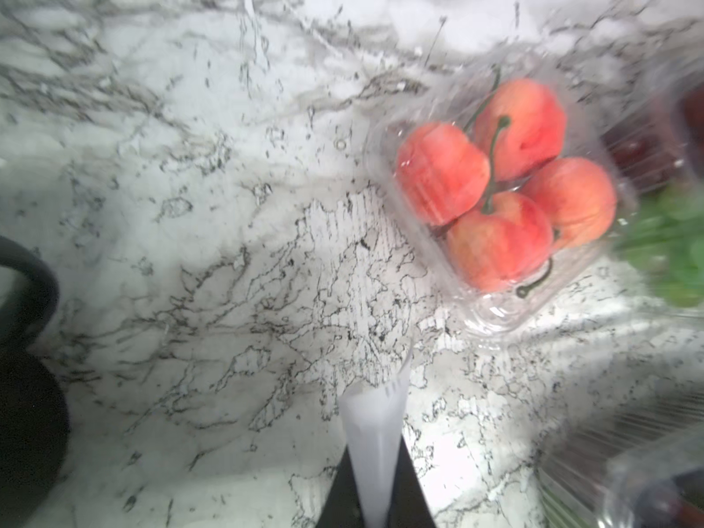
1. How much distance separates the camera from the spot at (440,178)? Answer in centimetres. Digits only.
11.3
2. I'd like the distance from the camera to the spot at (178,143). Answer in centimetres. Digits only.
14.2
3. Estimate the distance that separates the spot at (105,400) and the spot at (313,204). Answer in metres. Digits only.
0.117
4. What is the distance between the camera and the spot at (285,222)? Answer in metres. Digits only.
0.142
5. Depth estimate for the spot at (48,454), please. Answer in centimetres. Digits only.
11.9
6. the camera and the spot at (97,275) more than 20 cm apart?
no
